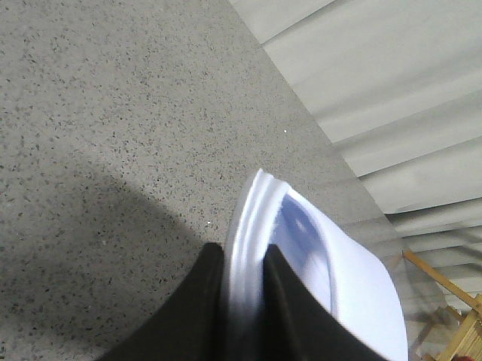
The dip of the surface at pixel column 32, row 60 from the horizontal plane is 0°.
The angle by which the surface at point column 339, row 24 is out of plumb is 3°.
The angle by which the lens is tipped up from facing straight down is 58°.
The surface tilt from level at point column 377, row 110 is 89°.
